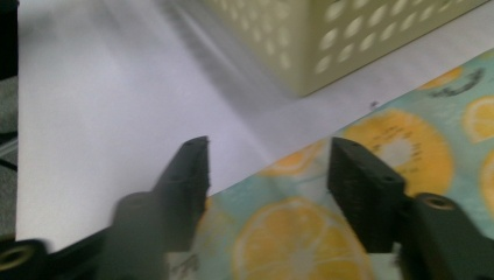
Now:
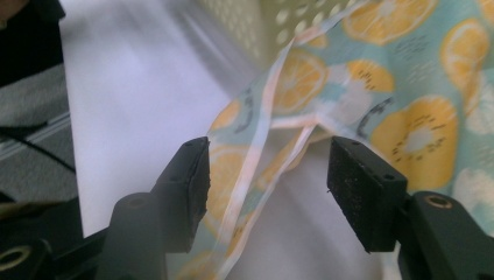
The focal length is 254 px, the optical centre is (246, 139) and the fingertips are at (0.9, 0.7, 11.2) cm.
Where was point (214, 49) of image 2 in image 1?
[220, 55]
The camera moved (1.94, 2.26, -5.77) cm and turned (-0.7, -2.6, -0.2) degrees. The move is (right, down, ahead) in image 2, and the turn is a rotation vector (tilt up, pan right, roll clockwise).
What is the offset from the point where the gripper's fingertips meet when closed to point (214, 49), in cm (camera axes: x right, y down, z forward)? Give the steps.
Same point in image 1: (220, 55)
Lens distortion: small
Corrected for the turn = (220, 55) rotated by (0.7, 2.6, 0.2) degrees = (232, 52)
Parallax in x = 232 - 214 = 18 px
Pixels from centre = 232 - 246 = -14 px
Depth = (focal length × move right - pixels from centre × move ahead) / parallax = (254 × 1.94 - (-14) × (-5.77)) / 18 = (492.76 - 80.78) / 18 = 411.98 / 18 = 22.9 cm
Right of the camera = (x - centre x) × depth / focal length = (214 - 246) × 22.9 / 254 = -2.9 cm
Down from the camera = (y - centre y) × depth / focal length = (49 - 139) × 22.9 / 254 = -8.1 cm
From the fingertips = (right, down, depth) - fingertips = (-2.9, -8.1, 22.9) - (0.9, 0.7, 11.2) = (-3.8, -8.8, 11.7) cm
Would closing now pinch that exact spot? no
